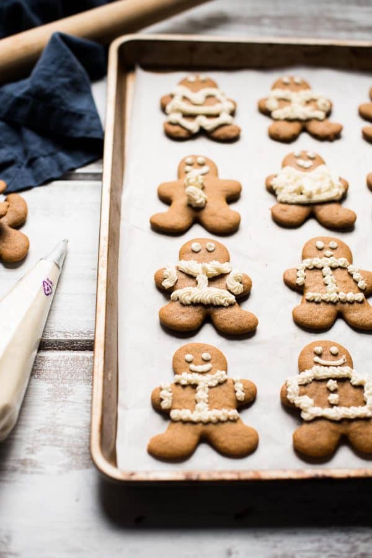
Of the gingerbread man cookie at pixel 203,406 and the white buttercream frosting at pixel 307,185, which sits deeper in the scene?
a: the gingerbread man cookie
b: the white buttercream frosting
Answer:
b
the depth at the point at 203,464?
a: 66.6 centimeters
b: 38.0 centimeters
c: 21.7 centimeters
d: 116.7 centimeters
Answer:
a
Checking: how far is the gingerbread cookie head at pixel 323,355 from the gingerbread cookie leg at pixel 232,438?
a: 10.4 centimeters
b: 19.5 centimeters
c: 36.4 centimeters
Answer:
a
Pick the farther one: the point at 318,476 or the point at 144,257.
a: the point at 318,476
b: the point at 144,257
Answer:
b
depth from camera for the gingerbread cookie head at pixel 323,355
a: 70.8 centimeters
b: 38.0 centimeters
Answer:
a
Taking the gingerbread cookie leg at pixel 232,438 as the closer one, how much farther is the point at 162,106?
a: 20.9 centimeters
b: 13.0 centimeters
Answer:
a
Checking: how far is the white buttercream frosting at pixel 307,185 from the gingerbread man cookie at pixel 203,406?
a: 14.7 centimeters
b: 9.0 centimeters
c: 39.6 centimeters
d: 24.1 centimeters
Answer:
d
